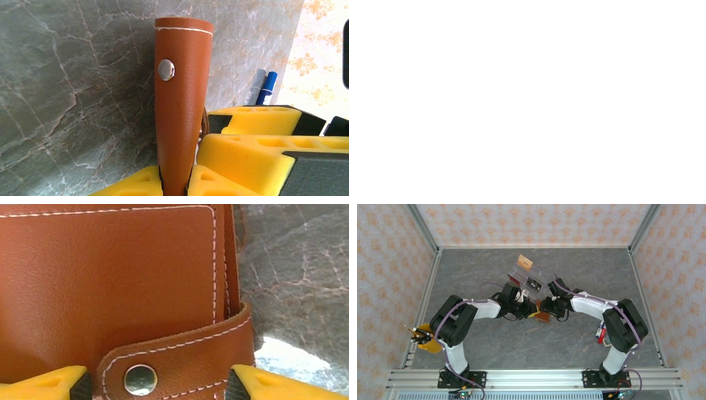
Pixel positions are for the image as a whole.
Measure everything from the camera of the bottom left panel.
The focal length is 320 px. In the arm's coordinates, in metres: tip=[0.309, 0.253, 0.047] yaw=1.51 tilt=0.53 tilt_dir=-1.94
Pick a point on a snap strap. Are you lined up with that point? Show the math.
Snap strap: at (170, 367)
Going straight down, the gripper lands at: (158, 378)
Error right in the picture ≈ 0.004 m
Error up in the picture ≈ 0.004 m
Picture right, in the arm's axes = (cos(yaw), sin(yaw)) = (cos(1.51), sin(1.51)) = (0.061, 0.998)
Picture up, in the arm's axes = (-sin(yaw), cos(yaw)) = (-0.998, 0.061)
Move = error right × picture right + error up × picture up = 0.004 × (0.061, 0.998) + 0.004 × (-0.998, 0.061) = (-0.004, 0.004) m
New position = tip + move = (0.309, 0.253) + (-0.004, 0.004) = (0.305, 0.257) m
Length of the move = √((-0.004)² + 0.004²) = 0.006 m
Lined up (within 0.02 m)? 0.006 < 0.02, so yes
